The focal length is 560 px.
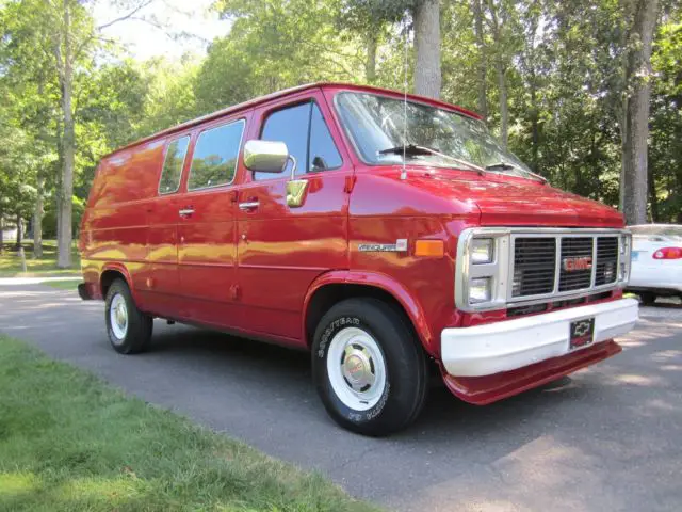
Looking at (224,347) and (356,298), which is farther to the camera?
(224,347)

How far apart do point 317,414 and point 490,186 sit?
202 cm

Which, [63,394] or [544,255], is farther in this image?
[63,394]

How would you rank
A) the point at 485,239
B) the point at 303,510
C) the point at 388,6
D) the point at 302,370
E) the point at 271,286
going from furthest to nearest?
the point at 388,6 → the point at 302,370 → the point at 271,286 → the point at 485,239 → the point at 303,510

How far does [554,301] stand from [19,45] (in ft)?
79.4

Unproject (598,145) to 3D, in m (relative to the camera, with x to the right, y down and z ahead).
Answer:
(12.95, -5.55, 28.00)

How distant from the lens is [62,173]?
24.9 metres

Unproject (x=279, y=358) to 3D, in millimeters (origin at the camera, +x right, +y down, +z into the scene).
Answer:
(-644, 1080, 5848)

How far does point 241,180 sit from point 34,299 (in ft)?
31.6

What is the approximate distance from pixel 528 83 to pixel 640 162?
9.02m

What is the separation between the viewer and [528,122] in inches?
1097

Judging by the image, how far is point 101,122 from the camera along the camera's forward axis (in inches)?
1044

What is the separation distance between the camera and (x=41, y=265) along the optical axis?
2639 centimetres

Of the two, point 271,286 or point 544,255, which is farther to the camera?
point 271,286

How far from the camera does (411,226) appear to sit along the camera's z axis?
324 centimetres

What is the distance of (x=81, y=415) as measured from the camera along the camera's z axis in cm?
375

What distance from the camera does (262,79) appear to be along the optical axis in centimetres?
2741

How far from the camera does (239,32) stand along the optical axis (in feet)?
82.7

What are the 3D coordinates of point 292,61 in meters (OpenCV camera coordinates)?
(-1.98, -7.93, 22.69)

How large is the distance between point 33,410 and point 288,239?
2107mm

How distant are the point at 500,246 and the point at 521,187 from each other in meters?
1.05

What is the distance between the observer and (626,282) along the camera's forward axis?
435 centimetres

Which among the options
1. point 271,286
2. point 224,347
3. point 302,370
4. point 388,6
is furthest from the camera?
point 388,6
